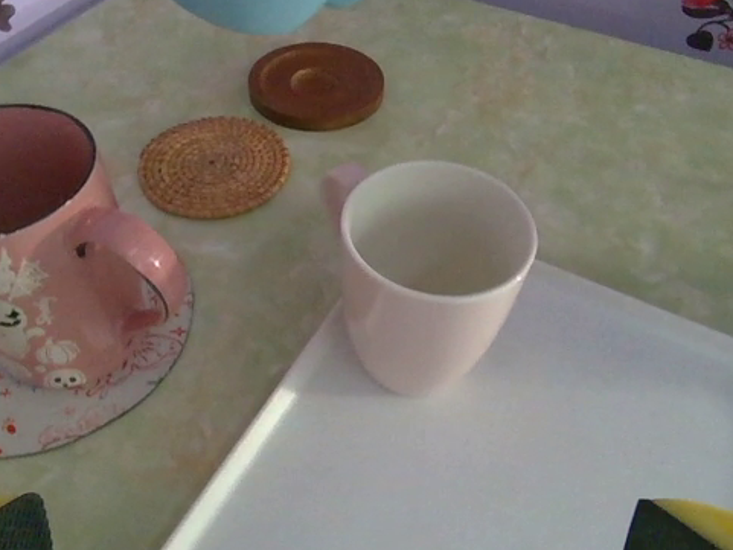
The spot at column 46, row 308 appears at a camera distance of 25.1 cm.
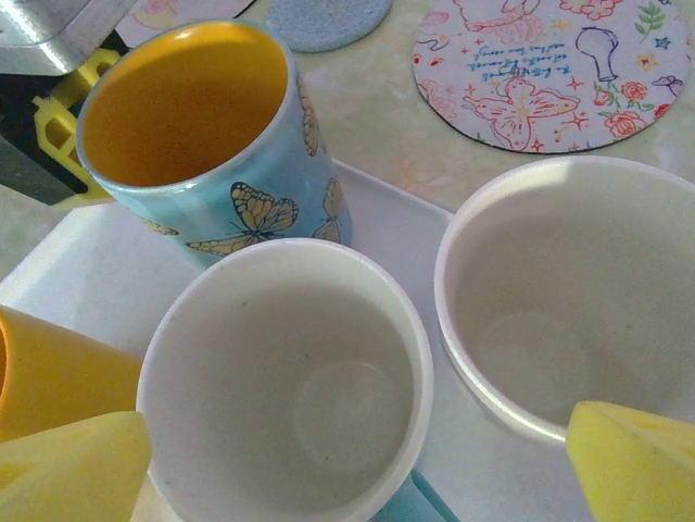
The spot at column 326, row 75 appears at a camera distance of 31.4 cm.
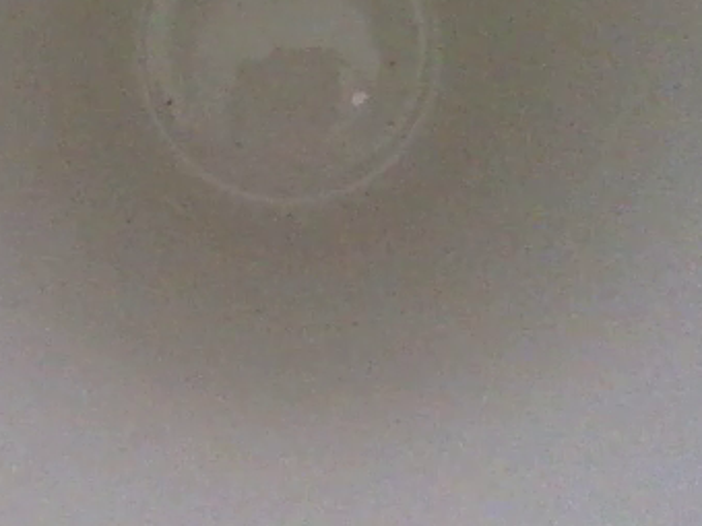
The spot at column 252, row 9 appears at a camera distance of 17.6 cm.
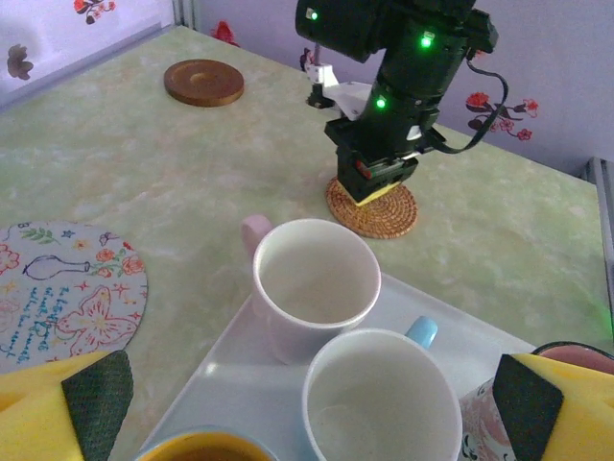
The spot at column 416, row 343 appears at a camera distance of 21.4 cm.
